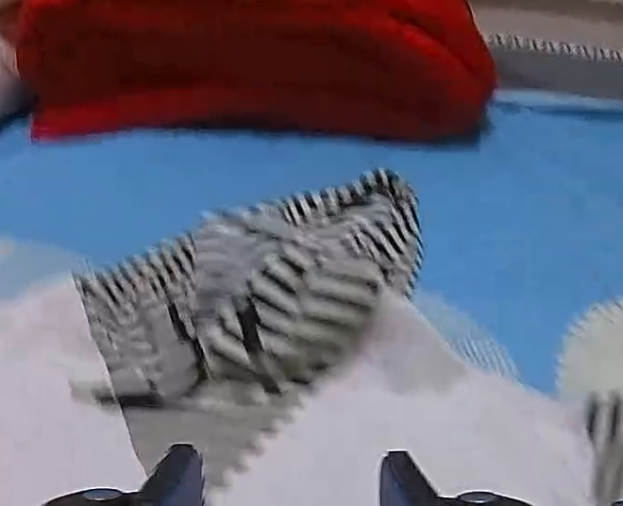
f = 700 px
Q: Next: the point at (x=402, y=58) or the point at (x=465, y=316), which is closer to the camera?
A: The point at (x=465, y=316).
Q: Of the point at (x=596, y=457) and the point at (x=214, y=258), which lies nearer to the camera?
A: That's the point at (x=596, y=457).
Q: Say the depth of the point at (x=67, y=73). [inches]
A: 32.1 inches from the camera.
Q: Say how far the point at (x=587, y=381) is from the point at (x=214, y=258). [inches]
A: The distance is about 11.5 inches.
